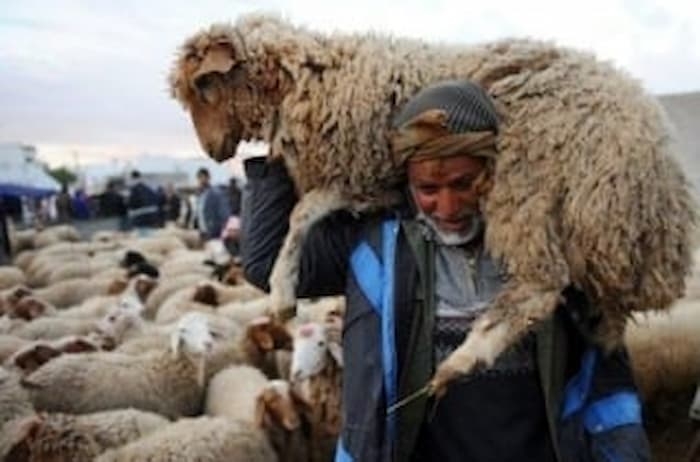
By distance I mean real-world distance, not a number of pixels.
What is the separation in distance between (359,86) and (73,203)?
25.3 meters

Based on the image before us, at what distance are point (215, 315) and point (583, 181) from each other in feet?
18.5

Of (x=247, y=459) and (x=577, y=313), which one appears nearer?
(x=577, y=313)

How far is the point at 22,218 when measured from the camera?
1000 inches

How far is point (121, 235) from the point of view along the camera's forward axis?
60.6ft

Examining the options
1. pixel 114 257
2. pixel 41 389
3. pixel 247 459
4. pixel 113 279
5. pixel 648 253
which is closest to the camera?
pixel 648 253

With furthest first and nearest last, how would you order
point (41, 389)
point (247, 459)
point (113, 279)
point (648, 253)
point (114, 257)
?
point (114, 257)
point (113, 279)
point (41, 389)
point (247, 459)
point (648, 253)

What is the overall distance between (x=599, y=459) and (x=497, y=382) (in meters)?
0.25

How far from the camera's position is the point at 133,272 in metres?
10.9

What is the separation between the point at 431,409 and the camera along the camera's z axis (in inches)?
76.5

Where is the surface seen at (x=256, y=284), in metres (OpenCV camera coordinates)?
(-0.20, 0.12, 2.09)

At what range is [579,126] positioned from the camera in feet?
5.77

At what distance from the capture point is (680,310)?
624cm

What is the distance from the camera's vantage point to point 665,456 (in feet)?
18.8

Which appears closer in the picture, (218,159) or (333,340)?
(218,159)

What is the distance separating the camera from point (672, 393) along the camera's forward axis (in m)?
5.95

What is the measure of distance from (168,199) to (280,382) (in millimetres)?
19420

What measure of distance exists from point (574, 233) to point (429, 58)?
470mm

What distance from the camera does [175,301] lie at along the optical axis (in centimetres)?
828

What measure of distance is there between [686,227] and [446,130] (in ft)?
1.56

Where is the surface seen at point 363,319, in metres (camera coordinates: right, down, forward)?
(0.03, 0.18, 1.97)

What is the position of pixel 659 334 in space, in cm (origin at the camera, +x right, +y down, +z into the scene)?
(191, 64, 596)
